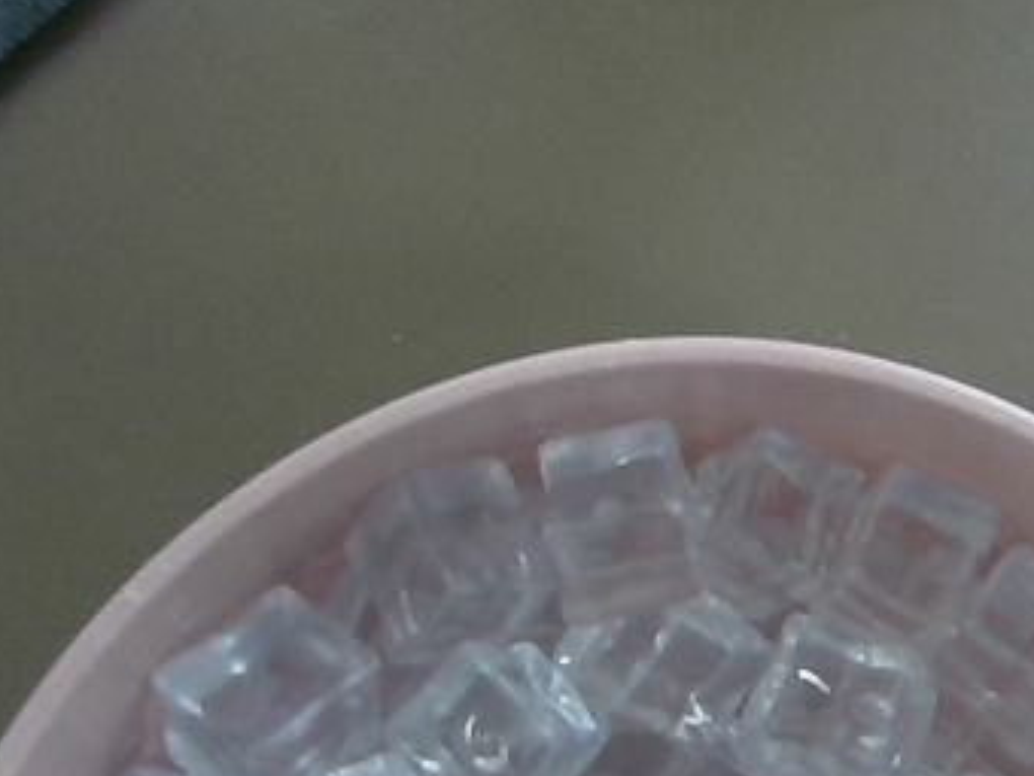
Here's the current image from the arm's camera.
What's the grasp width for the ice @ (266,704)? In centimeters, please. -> 2.8
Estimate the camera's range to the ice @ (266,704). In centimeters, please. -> 19.6
